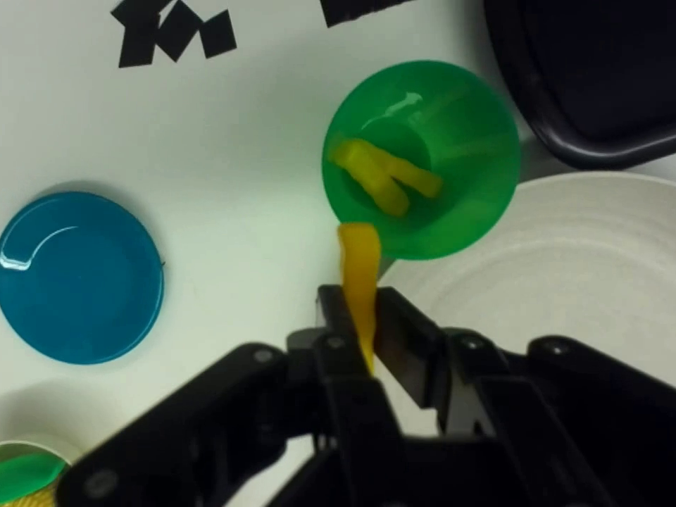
(1) From where this photo was taken, how far away is the round off-white plate in cm?
Solution: 28.0
(2) Which is at less depth: the black tray or the thin yellow strip?
Solution: thin yellow strip
(3) What's the grasp width for the blue round dish in cm?
Solution: 9.9
(4) Quick one: the green cup or the blue round dish, which is farther out from the camera?
Solution: blue round dish
(5) distance the black tray near (607, 77) and the green cup near (465, 204)
In cm, please.
Solution: 11.3
(6) How far is the round off-white plate near (586, 274) away from the blue round dish near (77, 277) in cm?
Solution: 28.1
